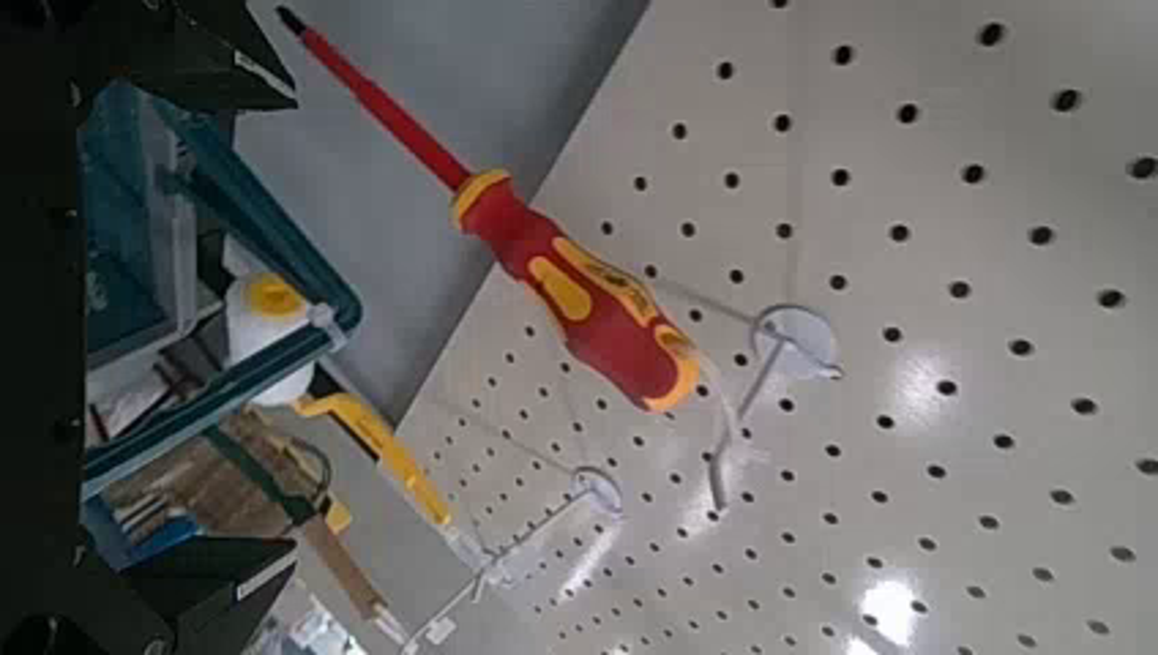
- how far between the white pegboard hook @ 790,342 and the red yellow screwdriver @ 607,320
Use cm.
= 10.2
